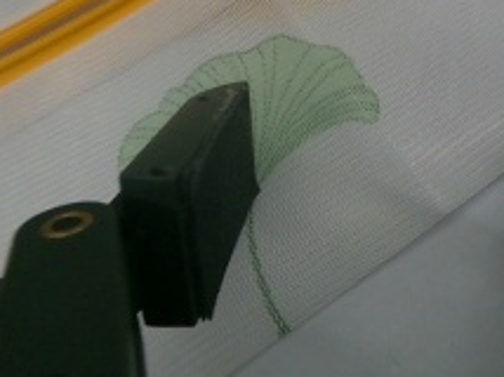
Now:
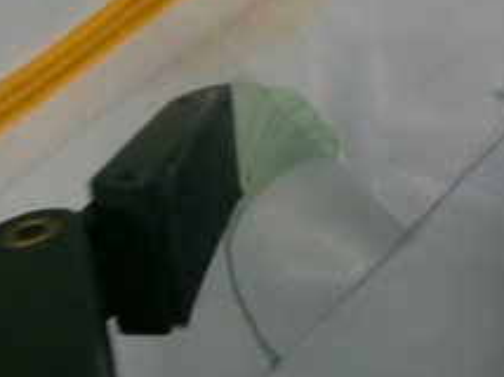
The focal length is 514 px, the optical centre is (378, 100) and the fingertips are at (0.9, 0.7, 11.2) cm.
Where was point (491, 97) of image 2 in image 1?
out of view
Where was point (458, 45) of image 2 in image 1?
out of view
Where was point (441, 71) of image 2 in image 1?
out of view
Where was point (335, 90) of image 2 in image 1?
[385, 58]
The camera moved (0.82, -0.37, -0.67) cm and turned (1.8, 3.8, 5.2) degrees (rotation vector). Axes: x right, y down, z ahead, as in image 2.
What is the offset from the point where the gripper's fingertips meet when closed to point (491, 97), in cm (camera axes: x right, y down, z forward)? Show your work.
Match in image 1: out of view, so can't triangulate
Depth by eye ≈ 13.1 cm
Right of the camera = (x - centre x) × depth / focal length = (491 - 378) × 13.1 / 514 = 2.9 cm
Down from the camera = (y - centre y) × depth / focal length = (97 - 100) × 13.1 / 514 = -0.1 cm
Offset = (right, down, depth) - fingertips = (2.9, -0.1, 13.1) - (0.9, 0.7, 11.2) = (2.0, -0.8, 1.9) cm
Between the fingers? no
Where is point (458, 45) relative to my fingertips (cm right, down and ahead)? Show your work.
Match in image 1: out of view, so can't triangulate
Depth by eye ≈ 13.9 cm
Right of the camera = (x - centre x) × depth / focal length = (458 - 378) × 13.9 / 514 = 2.2 cm
Down from the camera = (y - centre y) × depth / focal length = (45 - 100) × 13.9 / 514 = -1.5 cm
Offset = (right, down, depth) - fingertips = (2.2, -1.5, 13.9) - (0.9, 0.7, 11.2) = (1.3, -2.2, 2.7) cm
Between the fingers? no
